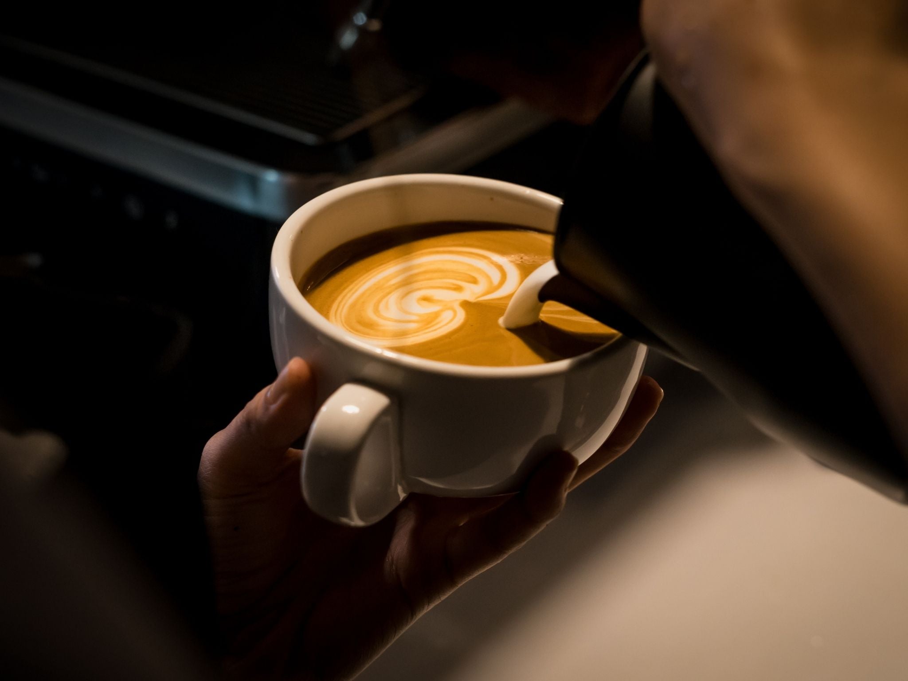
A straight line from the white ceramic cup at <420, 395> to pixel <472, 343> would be 4.5 centimetres long.
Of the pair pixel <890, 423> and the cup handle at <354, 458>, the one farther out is the cup handle at <354, 458>.
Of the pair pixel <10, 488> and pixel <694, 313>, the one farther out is pixel <694, 313>.
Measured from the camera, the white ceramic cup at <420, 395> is 34.2 centimetres away.
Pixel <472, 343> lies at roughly 38.2 centimetres from the camera.
